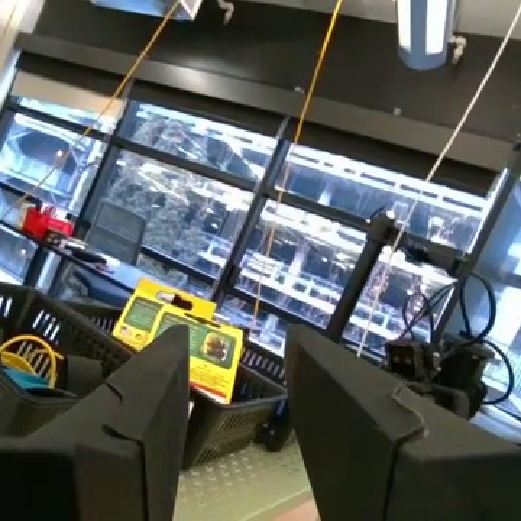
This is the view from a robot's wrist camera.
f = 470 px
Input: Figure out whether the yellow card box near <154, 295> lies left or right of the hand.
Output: I'm going with left.
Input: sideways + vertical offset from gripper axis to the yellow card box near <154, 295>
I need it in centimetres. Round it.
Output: Go 4 centimetres to the left and 10 centimetres down.
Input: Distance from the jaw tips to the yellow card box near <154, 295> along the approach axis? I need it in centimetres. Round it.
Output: 27 centimetres from the fingertips.
